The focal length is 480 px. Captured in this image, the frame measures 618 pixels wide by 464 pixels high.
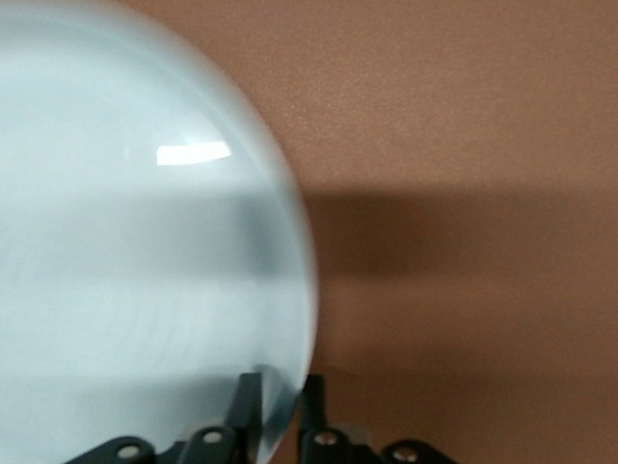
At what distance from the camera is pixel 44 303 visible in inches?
6.23

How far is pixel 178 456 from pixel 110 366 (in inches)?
2.22

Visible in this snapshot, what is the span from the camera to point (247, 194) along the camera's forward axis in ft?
0.484

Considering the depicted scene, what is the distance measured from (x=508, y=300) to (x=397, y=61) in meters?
0.085

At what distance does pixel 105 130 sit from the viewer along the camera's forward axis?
0.480 feet

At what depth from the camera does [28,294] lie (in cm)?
15.8

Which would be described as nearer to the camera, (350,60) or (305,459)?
(305,459)

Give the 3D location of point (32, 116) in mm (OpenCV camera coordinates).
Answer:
(-86, -36, 147)

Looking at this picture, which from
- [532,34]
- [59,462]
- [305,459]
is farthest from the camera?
[59,462]

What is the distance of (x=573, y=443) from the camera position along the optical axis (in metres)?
0.157

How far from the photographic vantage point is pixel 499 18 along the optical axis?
14.4 centimetres

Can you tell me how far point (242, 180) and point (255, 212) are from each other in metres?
0.011

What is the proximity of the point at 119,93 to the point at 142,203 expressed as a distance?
34mm

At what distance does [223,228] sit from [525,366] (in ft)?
0.358

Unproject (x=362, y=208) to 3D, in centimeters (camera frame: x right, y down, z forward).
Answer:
(1.8, -0.8, 15.5)

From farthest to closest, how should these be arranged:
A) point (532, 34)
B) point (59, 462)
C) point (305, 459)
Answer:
1. point (59, 462)
2. point (532, 34)
3. point (305, 459)

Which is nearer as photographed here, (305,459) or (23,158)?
(305,459)

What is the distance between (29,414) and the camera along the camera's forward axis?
0.164m

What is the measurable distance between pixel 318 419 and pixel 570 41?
0.135 m

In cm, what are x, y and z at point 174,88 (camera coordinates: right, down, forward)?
(-4.1, -4.3, 14.3)

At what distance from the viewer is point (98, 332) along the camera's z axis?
6.21 inches

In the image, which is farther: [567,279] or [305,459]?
[567,279]

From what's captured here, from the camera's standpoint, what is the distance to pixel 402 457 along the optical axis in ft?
0.355
